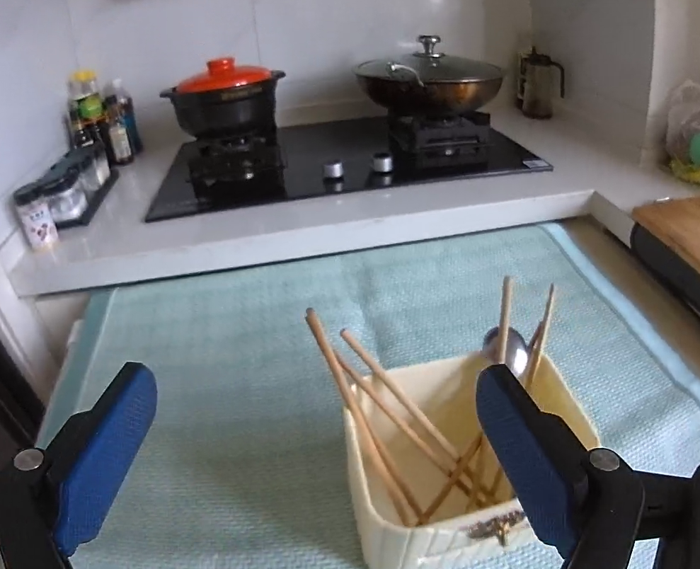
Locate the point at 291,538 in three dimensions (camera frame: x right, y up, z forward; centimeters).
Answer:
(-4.5, -22.1, 33.1)

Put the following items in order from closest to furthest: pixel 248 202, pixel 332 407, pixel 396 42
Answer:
pixel 332 407 < pixel 248 202 < pixel 396 42

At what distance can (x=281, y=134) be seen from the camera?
999 mm

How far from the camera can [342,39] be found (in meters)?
1.001

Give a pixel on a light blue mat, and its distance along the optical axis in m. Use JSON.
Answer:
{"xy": [232, 388], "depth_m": 0.472}

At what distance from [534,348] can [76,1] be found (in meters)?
1.216

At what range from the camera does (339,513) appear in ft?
1.155

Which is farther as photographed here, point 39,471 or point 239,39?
point 239,39

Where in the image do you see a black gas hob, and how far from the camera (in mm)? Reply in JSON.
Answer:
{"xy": [353, 166], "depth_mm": 808}

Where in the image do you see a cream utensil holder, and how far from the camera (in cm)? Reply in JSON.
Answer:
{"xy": [429, 538], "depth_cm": 23.4}

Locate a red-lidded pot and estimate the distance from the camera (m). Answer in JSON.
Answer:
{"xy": [225, 95], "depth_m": 0.715}

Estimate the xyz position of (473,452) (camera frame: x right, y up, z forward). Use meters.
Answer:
(0.098, -0.132, 0.316)

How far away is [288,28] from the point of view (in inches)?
37.69

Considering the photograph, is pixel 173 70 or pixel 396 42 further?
pixel 396 42

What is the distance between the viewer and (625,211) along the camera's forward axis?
62.4 cm

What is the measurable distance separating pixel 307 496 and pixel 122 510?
7.16 inches

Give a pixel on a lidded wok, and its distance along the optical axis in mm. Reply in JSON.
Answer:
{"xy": [426, 78], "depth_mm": 721}

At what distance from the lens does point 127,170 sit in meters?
0.900

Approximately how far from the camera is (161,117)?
1013 millimetres

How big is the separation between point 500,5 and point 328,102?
586 mm

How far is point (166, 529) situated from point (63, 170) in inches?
26.16

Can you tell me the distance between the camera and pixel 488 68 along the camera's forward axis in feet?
2.634
